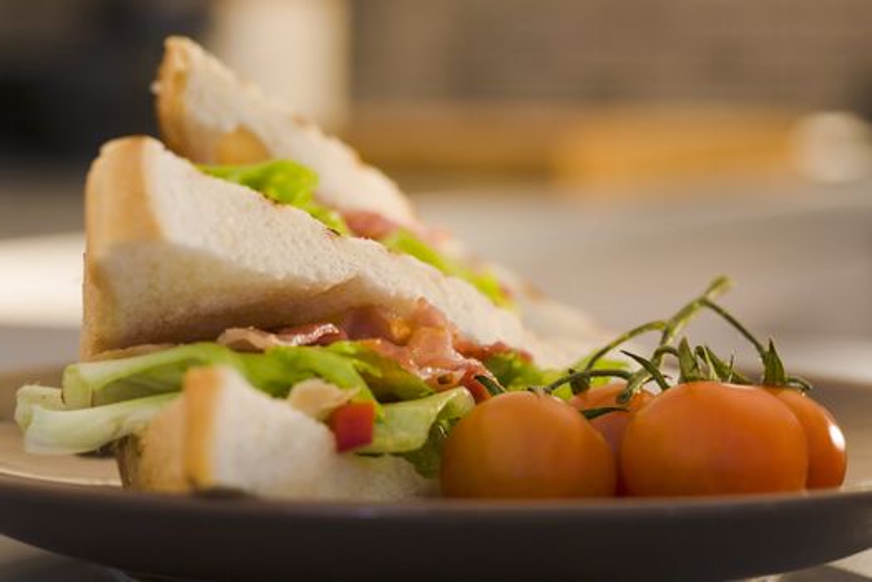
Of the pair the spot at pixel [296, 187] and the cherry tomato seen at [713, 443], the one farther out is the spot at pixel [296, 187].
The scene depth at the sandwich seen at [271, 310] is 45.4 cm.
The range from the camera to the white bread slice seen at [241, 263] is 43.1 cm.
The camera's distance to the spot at pixel [344, 419] comes out to 42.7 cm.
The distance from the camera to the spot at pixel [434, 358] is 46.8 cm.
